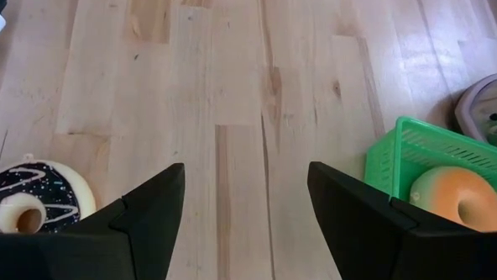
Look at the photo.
If the donut at column 452, row 192 were pushed farther away from the gripper in the camera view, which side of the gripper would it end up on, right or left?
right
Would cropping away the right half of this picture keep the donut at column 452, row 192 in view?
no
